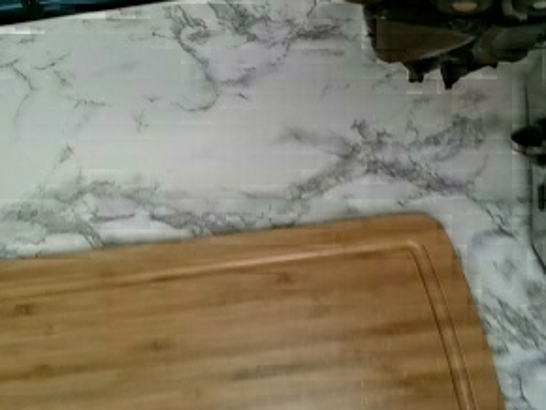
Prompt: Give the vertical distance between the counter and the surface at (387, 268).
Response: 1.8 centimetres.

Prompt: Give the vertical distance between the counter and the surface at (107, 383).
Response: 1.8 centimetres.

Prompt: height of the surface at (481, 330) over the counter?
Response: 1.7 centimetres.

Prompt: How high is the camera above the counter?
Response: 37.5 centimetres.

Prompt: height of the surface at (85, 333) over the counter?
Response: 1.9 centimetres.

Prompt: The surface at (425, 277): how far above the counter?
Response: 1.7 centimetres.

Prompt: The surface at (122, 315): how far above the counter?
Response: 1.9 centimetres.

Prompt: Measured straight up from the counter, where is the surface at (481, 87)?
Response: 0.0 centimetres.

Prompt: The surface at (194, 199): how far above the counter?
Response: 0.0 centimetres.

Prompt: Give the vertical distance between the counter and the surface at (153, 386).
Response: 1.9 centimetres.

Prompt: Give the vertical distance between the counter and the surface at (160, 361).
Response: 1.8 centimetres.

